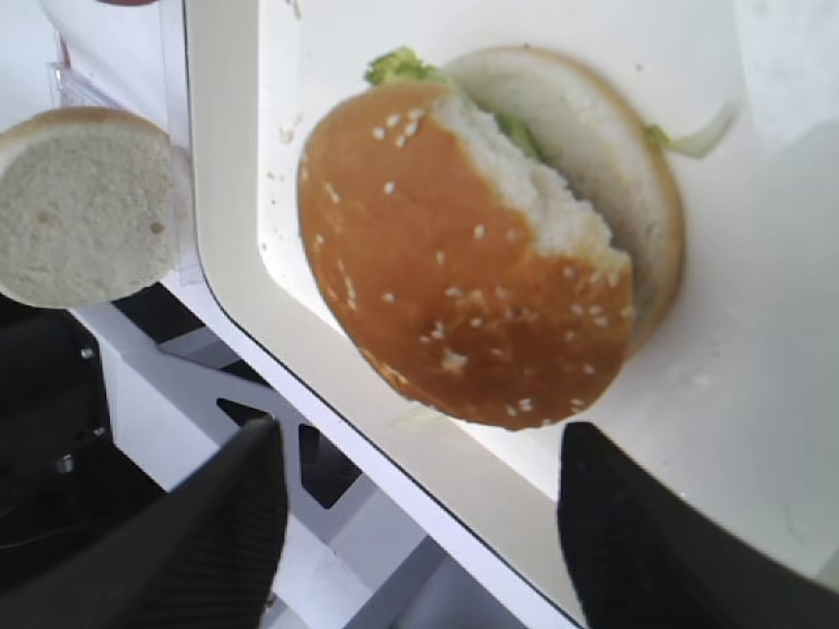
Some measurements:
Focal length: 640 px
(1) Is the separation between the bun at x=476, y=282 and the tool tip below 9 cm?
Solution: Yes.
